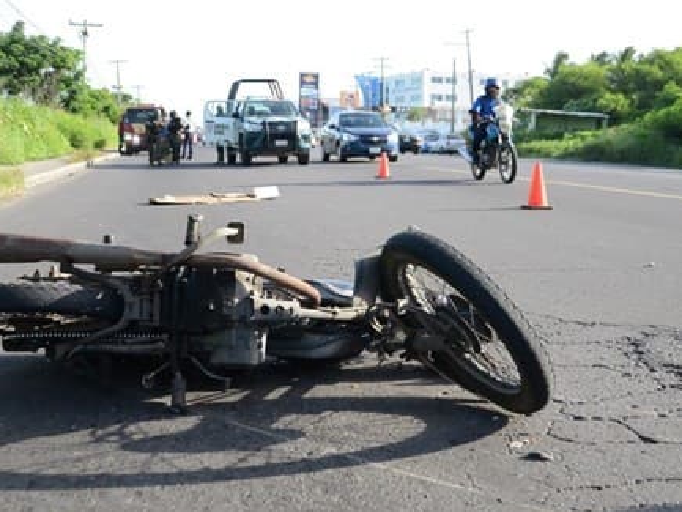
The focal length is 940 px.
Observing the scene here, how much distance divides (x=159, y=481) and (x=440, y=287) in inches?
54.8

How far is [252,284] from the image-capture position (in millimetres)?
3644

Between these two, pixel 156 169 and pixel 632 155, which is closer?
pixel 156 169

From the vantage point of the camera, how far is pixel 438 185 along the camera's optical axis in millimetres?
16938

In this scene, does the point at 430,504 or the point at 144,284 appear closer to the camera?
the point at 430,504

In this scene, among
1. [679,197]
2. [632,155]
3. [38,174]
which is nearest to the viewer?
[679,197]

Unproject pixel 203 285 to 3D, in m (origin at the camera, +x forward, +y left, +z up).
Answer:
(3.47, 0.51, -0.11)

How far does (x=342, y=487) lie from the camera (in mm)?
2921

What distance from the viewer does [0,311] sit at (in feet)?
11.2

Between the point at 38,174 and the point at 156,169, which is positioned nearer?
the point at 38,174

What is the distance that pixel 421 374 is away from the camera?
417cm

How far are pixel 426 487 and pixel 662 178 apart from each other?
1914 centimetres

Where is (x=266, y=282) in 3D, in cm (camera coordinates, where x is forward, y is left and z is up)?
(379, 30, -11)

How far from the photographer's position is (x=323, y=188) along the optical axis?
16.4 metres

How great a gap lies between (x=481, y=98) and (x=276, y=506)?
1450 centimetres

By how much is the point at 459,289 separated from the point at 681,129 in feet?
135

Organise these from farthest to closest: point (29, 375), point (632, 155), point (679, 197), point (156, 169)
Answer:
point (632, 155), point (156, 169), point (679, 197), point (29, 375)

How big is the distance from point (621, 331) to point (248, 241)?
4.51 meters

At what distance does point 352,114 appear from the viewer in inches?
1180

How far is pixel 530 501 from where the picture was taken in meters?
2.81

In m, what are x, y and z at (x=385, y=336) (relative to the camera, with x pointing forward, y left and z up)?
(3.76, -0.18, -0.32)

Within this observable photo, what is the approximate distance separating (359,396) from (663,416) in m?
1.18

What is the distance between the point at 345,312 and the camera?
3.72 m
